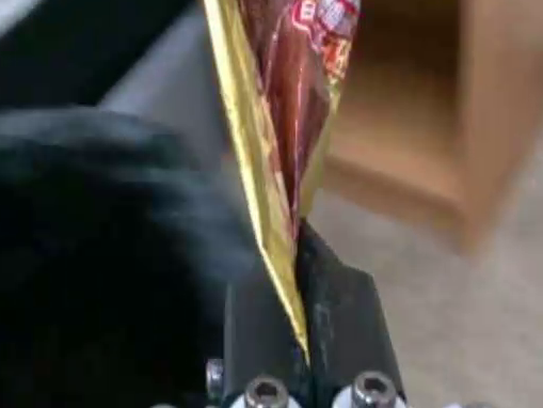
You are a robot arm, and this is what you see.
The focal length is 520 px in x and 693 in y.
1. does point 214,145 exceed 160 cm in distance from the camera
No.
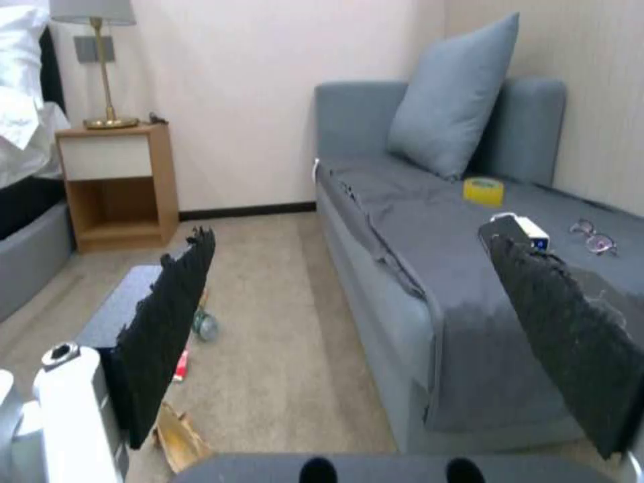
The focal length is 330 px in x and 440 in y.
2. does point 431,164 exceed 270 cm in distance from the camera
No.
